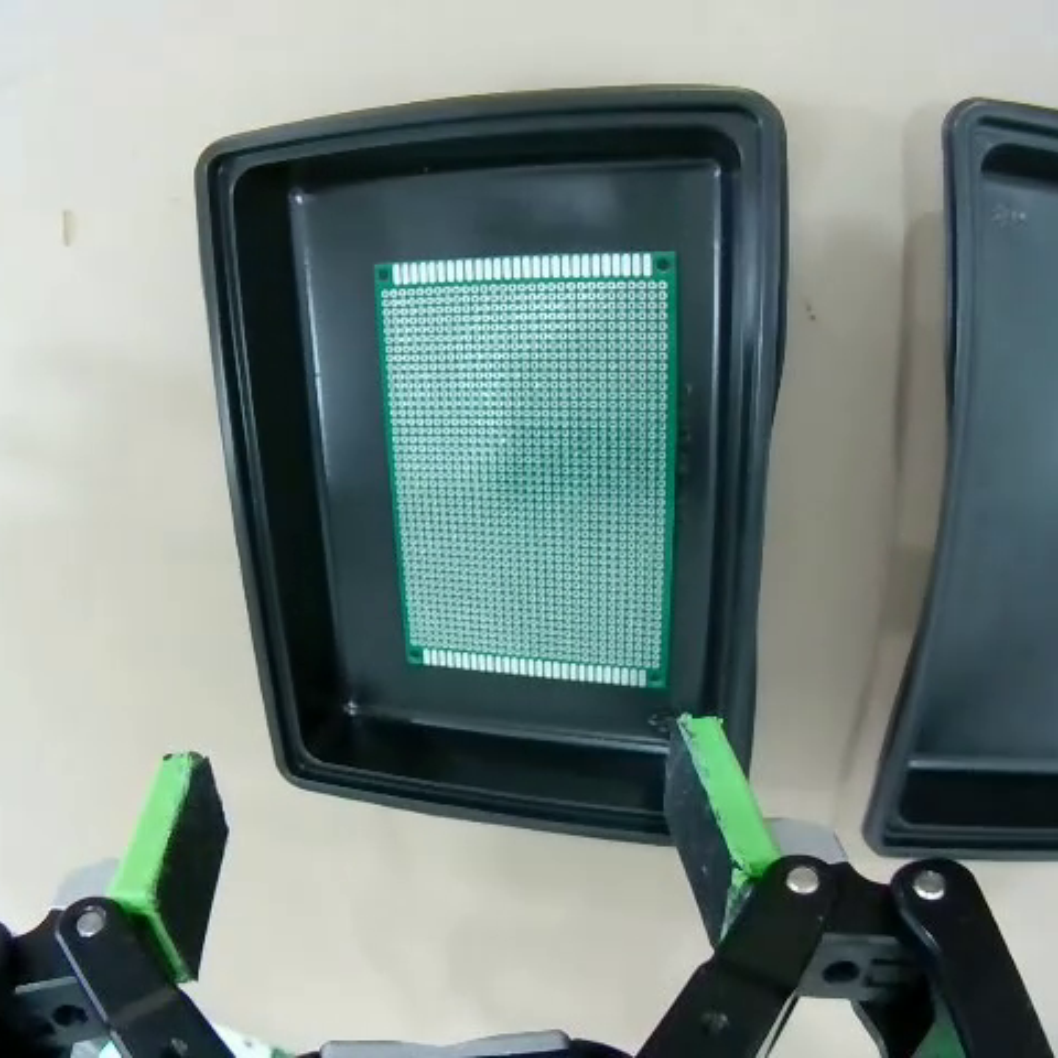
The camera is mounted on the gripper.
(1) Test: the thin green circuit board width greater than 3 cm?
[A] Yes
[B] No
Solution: [A] Yes
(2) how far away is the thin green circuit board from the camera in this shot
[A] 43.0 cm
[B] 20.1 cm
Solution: [B] 20.1 cm
